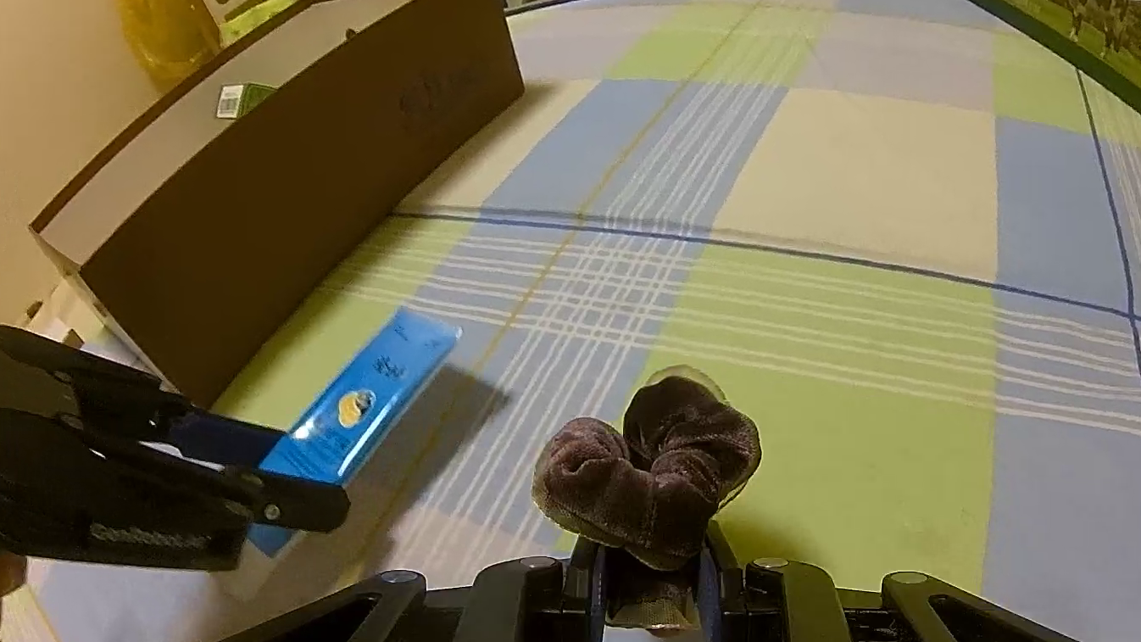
(1) How wide is the brown scrunchie where the fingers would close on it?
Solution: 0.032 metres
(2) Is it the dark brown box seen at (197, 226) or the brown scrunchie that's farther from the camera?
Solution: The dark brown box
(3) I'd like to know the distance between the dark brown box seen at (197, 226) and the brown scrunchie seen at (644, 491).
Solution: 0.286 metres
